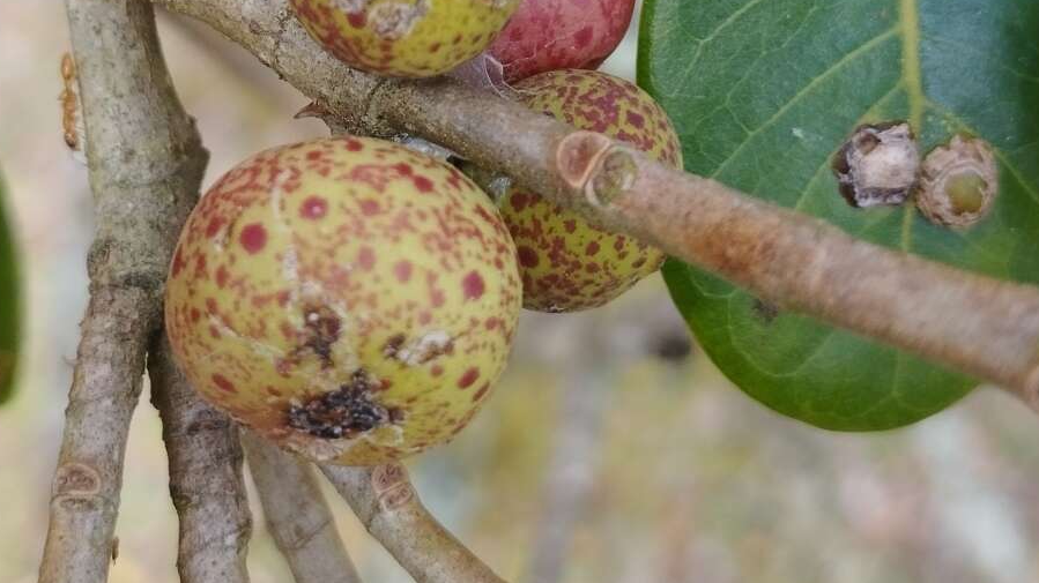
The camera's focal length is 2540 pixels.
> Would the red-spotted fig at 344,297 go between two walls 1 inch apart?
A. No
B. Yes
B
